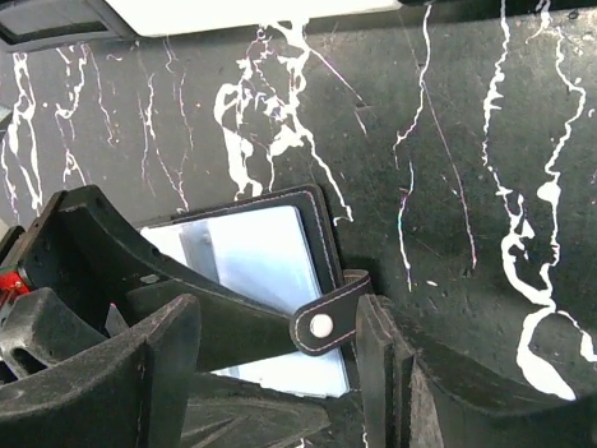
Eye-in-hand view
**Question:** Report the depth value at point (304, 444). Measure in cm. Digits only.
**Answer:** 26.9

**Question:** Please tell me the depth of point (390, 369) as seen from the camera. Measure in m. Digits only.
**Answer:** 0.096

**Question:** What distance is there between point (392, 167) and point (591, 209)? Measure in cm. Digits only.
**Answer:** 7.2

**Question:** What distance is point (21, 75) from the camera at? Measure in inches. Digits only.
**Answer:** 13.5

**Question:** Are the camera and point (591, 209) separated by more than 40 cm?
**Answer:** No.

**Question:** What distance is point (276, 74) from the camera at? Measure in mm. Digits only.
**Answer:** 223

